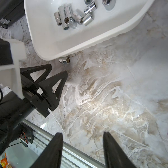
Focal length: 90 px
1. Please tell me the depth of the aluminium rail at (x=43, y=133) as seen from the camera.
385 millimetres
2. Along the viewing direction, how far away is the spot at pixel (x=52, y=144)?
76 millimetres
3. Is it the spot at pixel (x=159, y=12) or the spot at pixel (x=86, y=156) that's farther from the camera?
the spot at pixel (x=86, y=156)
4. How far is it from the aluminium rail at (x=43, y=133) over to the white storage box at (x=52, y=43)?
328 millimetres
5. Which one's nearer, the spot at pixel (x=62, y=108) or the spot at pixel (x=142, y=156)?
the spot at pixel (x=142, y=156)
6. Camera-to-white storage box at (x=52, y=43) range?
269 millimetres
7. Give me the direct distance from the spot at pixel (x=159, y=12) to the spot at pixel (x=55, y=35).
232 millimetres
